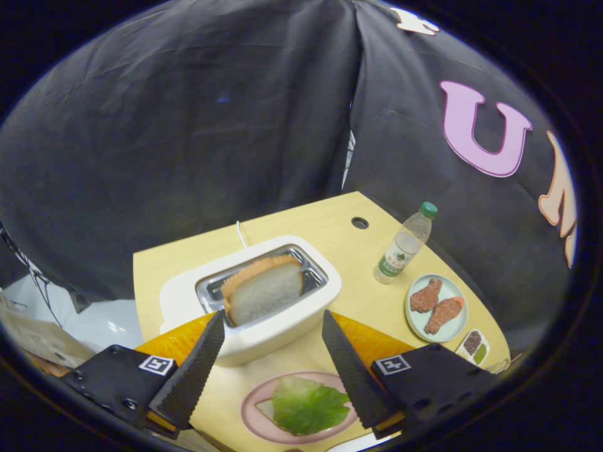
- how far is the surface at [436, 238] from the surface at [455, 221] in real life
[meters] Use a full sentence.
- Measured point to point, the surface at [455, 221] and the surface at [436, 238] are 0.107 meters apart.
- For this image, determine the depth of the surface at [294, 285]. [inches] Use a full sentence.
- Along the camera's viewing axis, the surface at [294, 285] is 8.7 inches out.
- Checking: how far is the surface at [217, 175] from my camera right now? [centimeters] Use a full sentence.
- In this image, the depth of the surface at [217, 175] is roughly 65.5 centimeters.
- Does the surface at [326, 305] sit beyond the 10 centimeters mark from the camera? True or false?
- true
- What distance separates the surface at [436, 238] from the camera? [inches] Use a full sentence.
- The depth of the surface at [436, 238] is 24.0 inches.
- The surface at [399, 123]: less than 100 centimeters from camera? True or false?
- true
